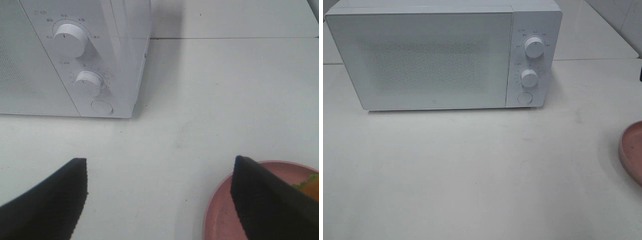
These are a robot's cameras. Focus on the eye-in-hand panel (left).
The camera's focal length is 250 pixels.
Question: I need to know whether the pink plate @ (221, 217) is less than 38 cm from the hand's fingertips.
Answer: Yes.

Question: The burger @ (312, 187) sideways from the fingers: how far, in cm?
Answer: 16.5 right

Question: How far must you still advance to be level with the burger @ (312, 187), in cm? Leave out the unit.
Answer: 11.6

